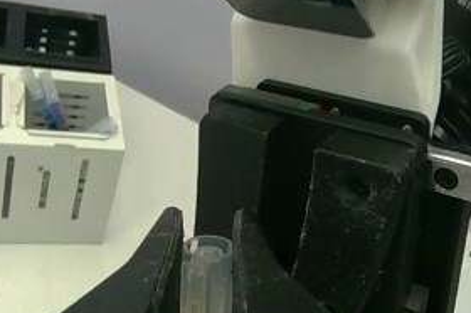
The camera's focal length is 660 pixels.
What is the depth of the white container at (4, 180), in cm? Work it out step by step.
Real size ≈ 16.2 cm
Opposite edges: (4, 240), (6, 65)
Size in pixels = √((6 − 4)² + (240 − 65)²) = 175 px
Depth = focal length × real size ÷ size in pixels = 660 × 16.2 ÷ 175 = 61.1 cm
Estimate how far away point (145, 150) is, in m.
0.776
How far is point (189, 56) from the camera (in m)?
0.855
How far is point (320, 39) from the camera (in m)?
0.167
